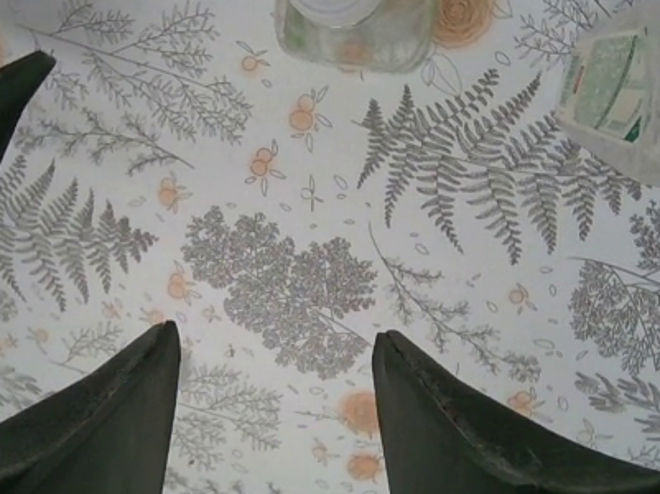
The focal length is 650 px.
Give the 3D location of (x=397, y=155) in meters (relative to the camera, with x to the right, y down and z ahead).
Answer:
(0.037, -0.050, 0.362)

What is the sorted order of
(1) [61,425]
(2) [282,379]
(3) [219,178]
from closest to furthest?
(1) [61,425]
(3) [219,178]
(2) [282,379]

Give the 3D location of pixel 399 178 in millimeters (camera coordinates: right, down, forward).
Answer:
(38, -38, 365)

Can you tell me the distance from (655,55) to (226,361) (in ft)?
0.960

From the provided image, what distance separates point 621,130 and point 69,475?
0.753ft

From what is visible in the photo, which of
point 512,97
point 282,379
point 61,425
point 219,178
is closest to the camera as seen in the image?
point 61,425

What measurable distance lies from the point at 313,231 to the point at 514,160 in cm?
11.7

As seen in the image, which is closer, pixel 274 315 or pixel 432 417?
pixel 432 417

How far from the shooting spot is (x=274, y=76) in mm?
362

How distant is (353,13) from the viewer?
198mm

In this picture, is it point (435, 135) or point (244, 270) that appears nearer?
point (435, 135)

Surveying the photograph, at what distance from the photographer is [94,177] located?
39.4 centimetres

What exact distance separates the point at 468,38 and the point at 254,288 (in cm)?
18.6

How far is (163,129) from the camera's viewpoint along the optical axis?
0.380 meters

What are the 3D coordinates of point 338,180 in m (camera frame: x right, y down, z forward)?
(0.004, -0.038, 0.371)

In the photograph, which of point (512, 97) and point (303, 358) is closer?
point (512, 97)

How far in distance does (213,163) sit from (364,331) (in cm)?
13.5

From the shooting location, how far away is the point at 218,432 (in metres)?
0.426

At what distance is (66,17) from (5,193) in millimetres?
121

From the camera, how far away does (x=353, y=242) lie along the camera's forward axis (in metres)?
0.379

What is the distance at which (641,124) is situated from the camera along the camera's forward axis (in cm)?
23.2

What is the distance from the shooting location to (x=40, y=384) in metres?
0.440

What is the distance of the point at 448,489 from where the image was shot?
8.4 cm
